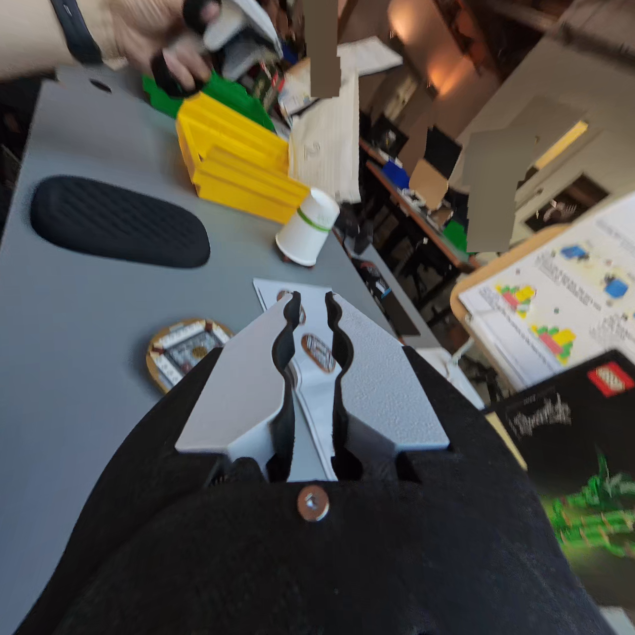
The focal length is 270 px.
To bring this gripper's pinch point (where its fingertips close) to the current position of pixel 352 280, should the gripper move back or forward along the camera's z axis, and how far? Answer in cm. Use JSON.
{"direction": "forward", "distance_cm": 48.0}

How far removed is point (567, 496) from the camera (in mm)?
282

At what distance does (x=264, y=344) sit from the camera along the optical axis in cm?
9.6

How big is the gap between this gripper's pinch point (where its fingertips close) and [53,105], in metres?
0.585

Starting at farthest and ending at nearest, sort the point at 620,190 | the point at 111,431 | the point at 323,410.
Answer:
the point at 620,190 > the point at 323,410 > the point at 111,431

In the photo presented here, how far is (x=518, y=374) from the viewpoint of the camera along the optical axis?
1.405 ft

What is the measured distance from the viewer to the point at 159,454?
2.45 inches

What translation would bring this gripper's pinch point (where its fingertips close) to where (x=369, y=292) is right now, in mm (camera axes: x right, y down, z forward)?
(132, -49, 511)

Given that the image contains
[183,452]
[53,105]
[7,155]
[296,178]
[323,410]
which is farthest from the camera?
[7,155]

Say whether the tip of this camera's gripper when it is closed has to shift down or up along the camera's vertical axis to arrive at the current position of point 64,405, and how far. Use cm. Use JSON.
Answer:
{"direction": "down", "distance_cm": 8.3}

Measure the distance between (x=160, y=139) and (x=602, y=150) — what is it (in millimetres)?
5069

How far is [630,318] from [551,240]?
0.524 ft

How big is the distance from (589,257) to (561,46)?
219.81 inches

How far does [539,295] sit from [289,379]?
0.436 metres

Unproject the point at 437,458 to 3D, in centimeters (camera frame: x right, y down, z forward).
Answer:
(2.8, 3.3, 6.1)

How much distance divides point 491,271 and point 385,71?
88.0 centimetres

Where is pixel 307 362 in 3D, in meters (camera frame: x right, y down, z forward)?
(-0.014, 0.061, 0.365)

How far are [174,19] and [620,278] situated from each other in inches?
26.29

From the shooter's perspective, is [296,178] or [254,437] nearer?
[254,437]

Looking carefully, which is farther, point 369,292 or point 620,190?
point 620,190

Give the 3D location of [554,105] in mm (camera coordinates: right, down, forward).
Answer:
(3246, -2911, 3650)

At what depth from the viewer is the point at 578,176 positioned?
3.481 metres

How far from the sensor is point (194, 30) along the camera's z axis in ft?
0.923

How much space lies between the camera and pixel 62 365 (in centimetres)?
22.5

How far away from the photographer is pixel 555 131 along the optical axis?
11.879 feet

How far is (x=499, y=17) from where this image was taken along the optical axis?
4555mm

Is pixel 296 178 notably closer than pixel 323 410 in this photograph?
No
